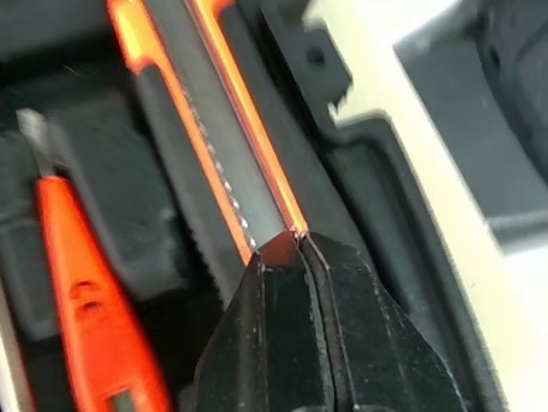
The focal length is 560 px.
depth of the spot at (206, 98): 13 cm.
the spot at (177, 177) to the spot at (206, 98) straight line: 2 cm.
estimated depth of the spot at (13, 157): 12 cm.
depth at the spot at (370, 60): 17 cm.
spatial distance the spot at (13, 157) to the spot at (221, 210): 5 cm.
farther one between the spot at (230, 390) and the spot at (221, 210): The spot at (221, 210).
